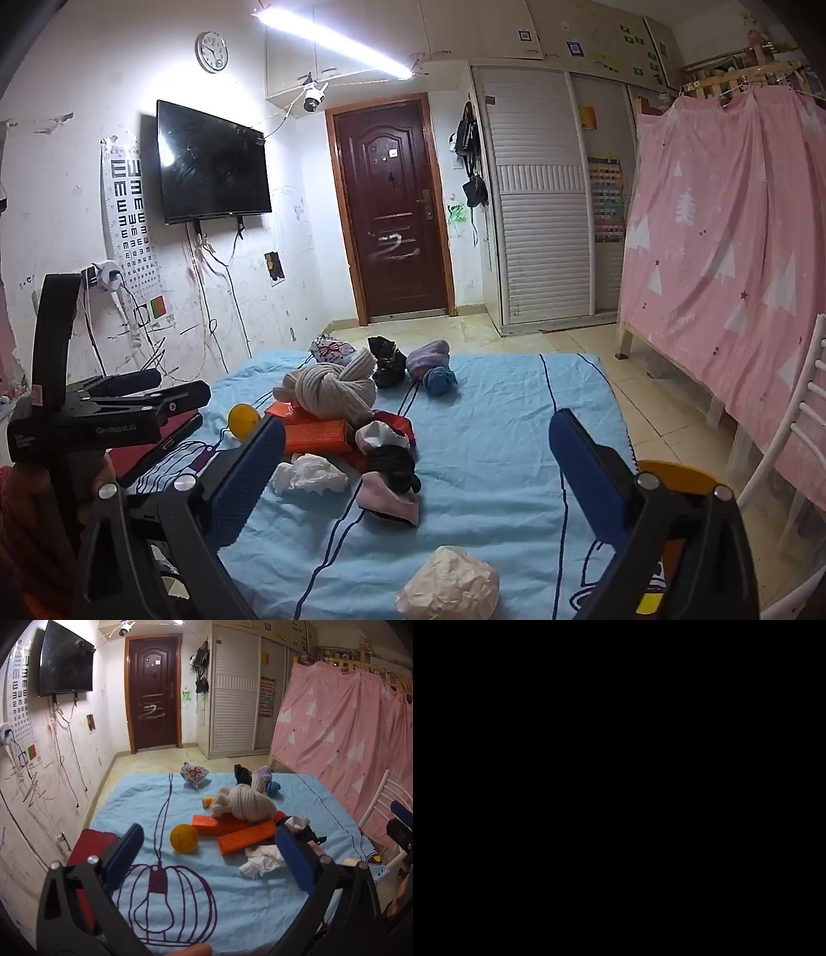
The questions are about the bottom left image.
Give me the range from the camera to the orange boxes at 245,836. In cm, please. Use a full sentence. The camera is separated from the orange boxes at 245,836 by 21 cm.
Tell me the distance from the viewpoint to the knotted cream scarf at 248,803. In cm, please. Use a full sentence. In camera coordinates, the knotted cream scarf at 248,803 has a depth of 22 cm.
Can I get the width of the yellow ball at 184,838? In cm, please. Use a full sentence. The span of the yellow ball at 184,838 from edge to edge is 4 cm.
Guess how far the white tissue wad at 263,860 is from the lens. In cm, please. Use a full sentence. The camera's distance to the white tissue wad at 263,860 comes out to 18 cm.
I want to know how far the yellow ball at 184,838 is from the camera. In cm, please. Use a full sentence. The camera is separated from the yellow ball at 184,838 by 20 cm.
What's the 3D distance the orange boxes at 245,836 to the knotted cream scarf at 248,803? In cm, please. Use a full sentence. The distance of the orange boxes at 245,836 from the knotted cream scarf at 248,803 is about 5 cm.
